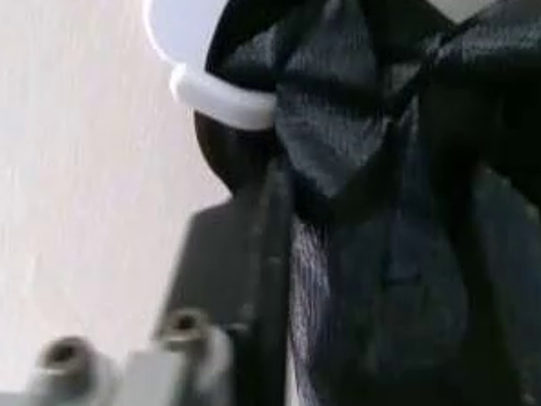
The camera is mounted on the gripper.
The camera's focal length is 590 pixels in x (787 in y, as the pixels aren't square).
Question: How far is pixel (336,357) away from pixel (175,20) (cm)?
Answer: approx. 8.0 centimeters

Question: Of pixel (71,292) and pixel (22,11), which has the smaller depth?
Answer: pixel (22,11)

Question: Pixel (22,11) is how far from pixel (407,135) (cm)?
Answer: approx. 12.5 centimeters

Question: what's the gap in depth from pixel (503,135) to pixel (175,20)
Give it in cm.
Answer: approx. 3.7 centimeters

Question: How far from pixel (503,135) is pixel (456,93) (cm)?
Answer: approx. 1.3 centimeters

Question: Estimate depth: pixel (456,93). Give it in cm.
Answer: approx. 12.3 centimeters

